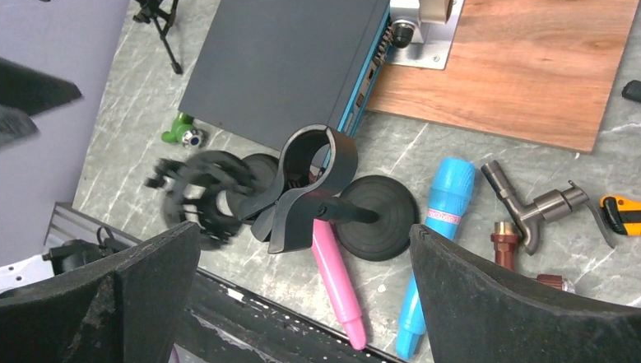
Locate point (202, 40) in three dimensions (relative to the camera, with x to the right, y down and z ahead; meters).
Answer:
(-0.214, -0.256, 0.647)

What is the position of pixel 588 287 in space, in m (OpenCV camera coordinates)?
(0.273, 0.108, 0.362)

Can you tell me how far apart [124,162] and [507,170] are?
661mm

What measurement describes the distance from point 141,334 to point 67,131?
81.2cm

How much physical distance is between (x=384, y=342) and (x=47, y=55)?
2.625ft

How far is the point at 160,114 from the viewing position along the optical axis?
26.26 inches

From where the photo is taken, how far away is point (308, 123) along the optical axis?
0.457m

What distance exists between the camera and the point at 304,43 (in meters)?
0.480

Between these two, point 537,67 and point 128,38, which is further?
point 128,38

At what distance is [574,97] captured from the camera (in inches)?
14.93

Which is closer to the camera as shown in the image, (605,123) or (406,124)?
(605,123)

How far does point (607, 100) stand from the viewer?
36.7 centimetres

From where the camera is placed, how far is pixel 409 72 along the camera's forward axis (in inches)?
18.09

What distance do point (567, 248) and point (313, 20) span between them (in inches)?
15.97

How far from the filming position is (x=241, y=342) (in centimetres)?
51.6

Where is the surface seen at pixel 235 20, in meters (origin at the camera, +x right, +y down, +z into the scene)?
(-0.129, -0.246, 0.543)

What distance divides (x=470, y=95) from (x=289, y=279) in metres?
0.337

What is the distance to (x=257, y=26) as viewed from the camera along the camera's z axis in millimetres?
522

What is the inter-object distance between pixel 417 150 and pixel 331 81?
0.139 meters

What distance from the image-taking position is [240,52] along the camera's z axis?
1.733 feet

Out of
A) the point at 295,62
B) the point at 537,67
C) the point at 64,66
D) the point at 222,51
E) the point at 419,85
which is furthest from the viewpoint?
the point at 64,66

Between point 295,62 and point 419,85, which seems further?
point 295,62

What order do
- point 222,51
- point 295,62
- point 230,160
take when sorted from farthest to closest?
1. point 222,51
2. point 295,62
3. point 230,160
